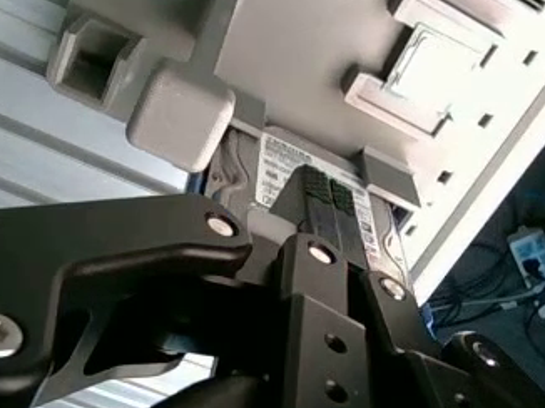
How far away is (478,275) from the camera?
143.3 cm

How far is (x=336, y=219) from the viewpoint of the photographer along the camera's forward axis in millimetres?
147

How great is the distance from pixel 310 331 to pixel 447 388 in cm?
2.2

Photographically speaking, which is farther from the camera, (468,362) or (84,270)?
(468,362)

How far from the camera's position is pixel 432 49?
0.336 m

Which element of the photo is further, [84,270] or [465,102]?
[465,102]

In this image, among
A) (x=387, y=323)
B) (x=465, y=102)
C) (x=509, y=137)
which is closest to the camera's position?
(x=387, y=323)

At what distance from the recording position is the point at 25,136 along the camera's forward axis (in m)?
0.382

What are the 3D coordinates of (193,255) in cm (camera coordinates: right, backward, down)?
(-1.2, -10.3, 0.8)

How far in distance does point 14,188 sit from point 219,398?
35.1 cm

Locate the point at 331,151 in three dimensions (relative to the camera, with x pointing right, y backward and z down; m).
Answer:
(0.033, -0.376, -0.029)

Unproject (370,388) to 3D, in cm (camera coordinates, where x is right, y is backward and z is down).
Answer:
(1.3, -8.8, 2.5)

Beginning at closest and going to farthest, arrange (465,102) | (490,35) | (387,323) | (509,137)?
(387,323) → (490,35) → (465,102) → (509,137)

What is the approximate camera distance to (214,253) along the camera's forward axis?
0.105 meters

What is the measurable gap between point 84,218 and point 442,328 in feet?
4.912

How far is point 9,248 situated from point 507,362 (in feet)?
0.283

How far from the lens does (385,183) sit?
1.161 ft

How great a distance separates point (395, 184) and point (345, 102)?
52 millimetres

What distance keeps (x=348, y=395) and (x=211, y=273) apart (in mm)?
34

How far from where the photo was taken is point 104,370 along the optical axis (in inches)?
4.03

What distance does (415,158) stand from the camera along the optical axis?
0.379m

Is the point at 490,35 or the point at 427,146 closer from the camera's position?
the point at 490,35

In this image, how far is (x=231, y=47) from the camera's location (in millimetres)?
348
